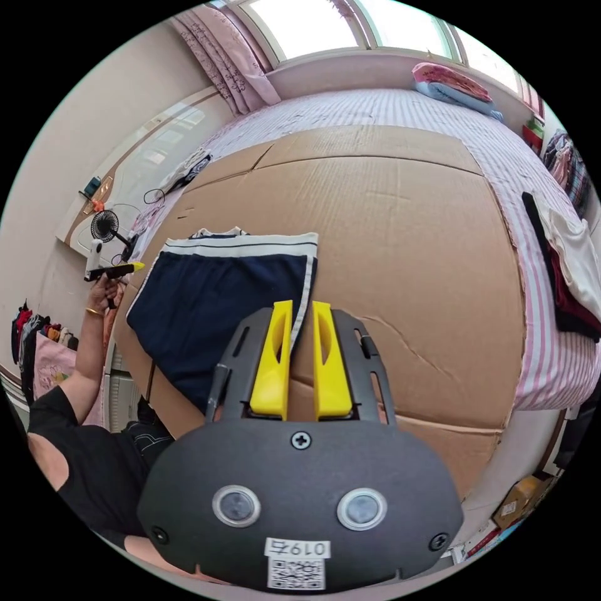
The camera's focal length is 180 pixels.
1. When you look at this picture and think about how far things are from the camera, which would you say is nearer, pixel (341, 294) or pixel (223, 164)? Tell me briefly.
It's pixel (341, 294).
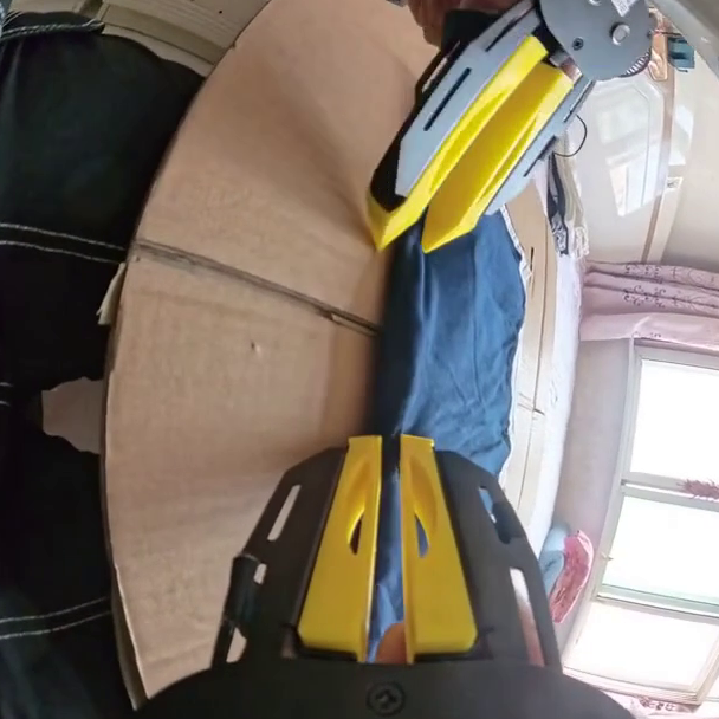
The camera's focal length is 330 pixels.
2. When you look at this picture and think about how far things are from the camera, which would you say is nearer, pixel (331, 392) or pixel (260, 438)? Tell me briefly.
It's pixel (260, 438).
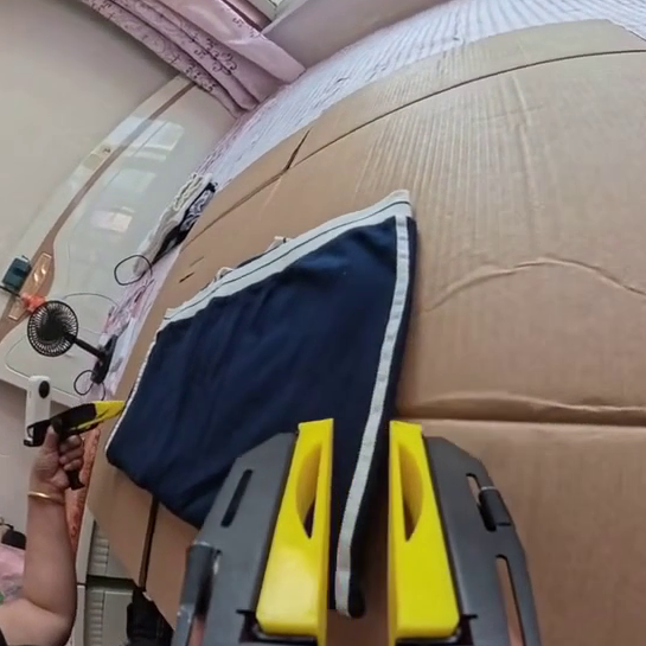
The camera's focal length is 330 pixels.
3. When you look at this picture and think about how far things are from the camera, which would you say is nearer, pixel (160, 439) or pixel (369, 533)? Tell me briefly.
It's pixel (369, 533).
